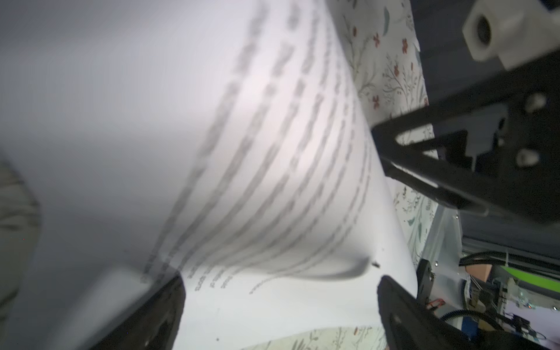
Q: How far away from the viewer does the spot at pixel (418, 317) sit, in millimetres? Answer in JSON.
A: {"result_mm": 68}
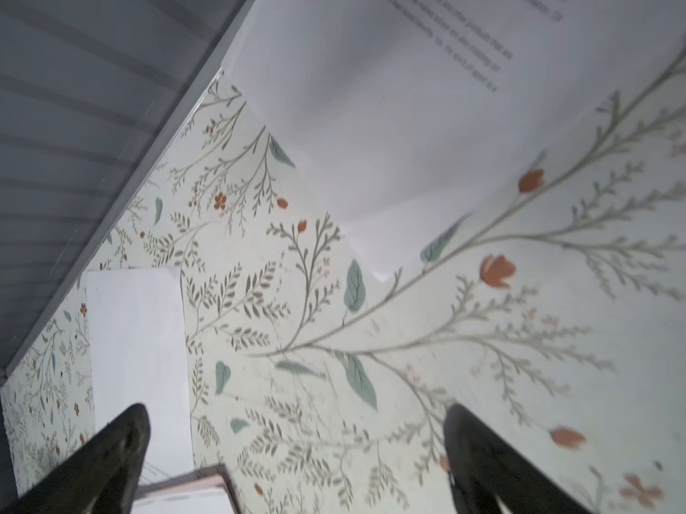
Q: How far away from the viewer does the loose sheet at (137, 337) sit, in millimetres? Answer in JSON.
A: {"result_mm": 302}
